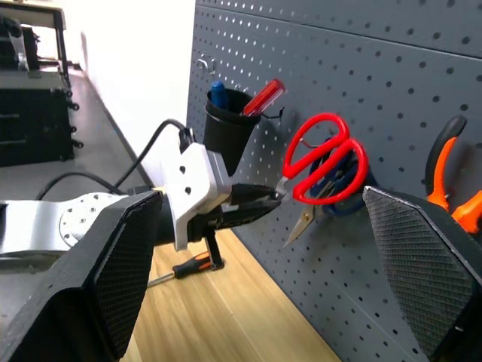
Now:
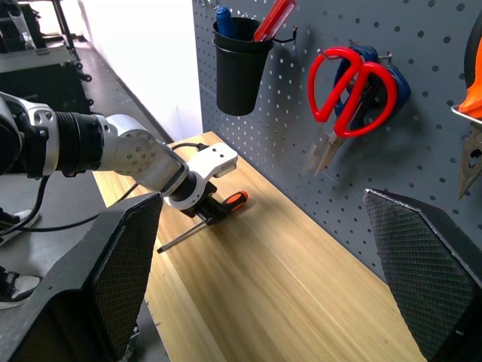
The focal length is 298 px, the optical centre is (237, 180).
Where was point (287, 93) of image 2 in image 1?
[268, 162]
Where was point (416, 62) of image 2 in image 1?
[385, 160]
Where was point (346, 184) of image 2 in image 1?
[314, 258]
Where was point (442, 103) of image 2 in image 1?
hidden
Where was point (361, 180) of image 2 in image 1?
[330, 257]
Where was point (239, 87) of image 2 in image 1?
[223, 152]
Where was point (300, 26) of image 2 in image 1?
[287, 107]
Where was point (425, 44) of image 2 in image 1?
[394, 147]
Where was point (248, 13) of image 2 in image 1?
[241, 84]
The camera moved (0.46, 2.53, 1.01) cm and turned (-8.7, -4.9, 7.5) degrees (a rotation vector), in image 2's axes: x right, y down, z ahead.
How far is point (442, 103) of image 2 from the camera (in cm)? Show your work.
In image 1: hidden, so can't triangulate
Estimated depth ≈ 28.0 cm
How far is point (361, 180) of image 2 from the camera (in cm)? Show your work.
In image 1: (330, 257)
Lens distortion: small
With the camera's turn undone = (330, 257) rotated by (8.7, 4.9, -7.5) degrees = (363, 198)
Shift in y = 198 - 180 = 18 px
Pixels from centre = 198 - 180 = 18 px
Depth = (focal length * move down - pixels from centre * move ahead) / shift = (298 * 2.53 - 18 * 1.01) / 18 = (753.94 - 18.18) / 18 = 735.76 / 18 = 40.9 cm
